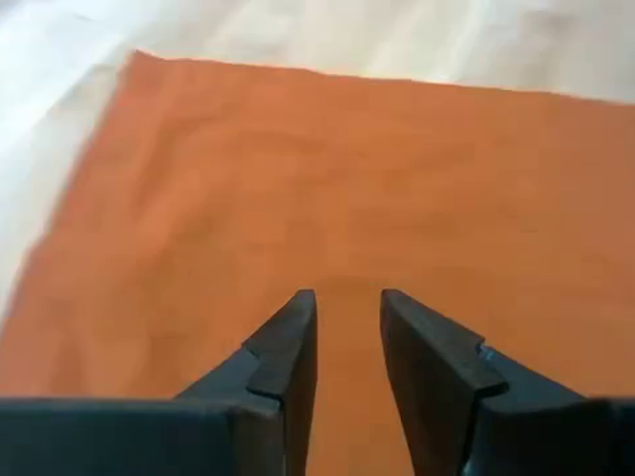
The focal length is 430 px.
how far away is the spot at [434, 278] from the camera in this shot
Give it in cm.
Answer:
18.2
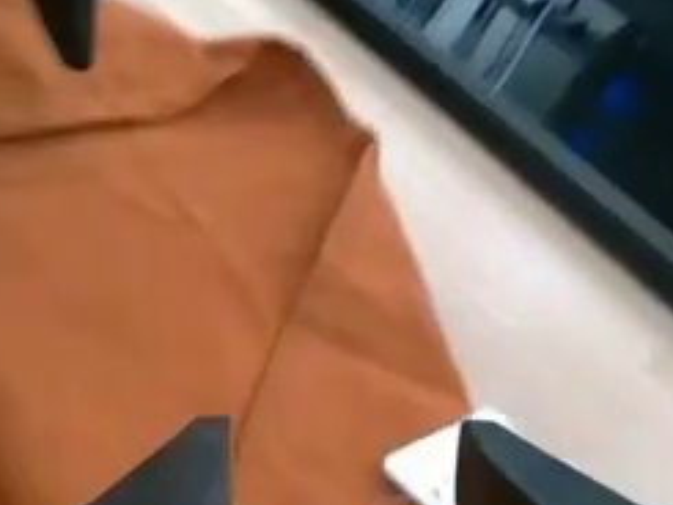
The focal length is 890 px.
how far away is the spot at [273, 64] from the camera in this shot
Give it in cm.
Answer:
39.1
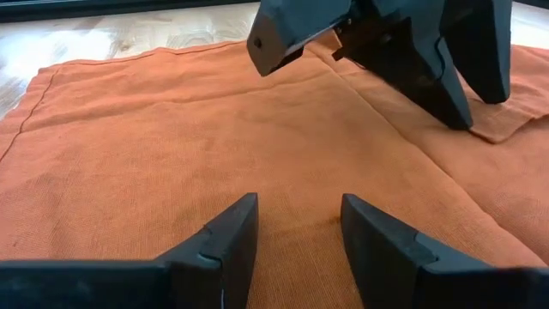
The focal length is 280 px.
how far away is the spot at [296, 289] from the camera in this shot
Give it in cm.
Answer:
9.4
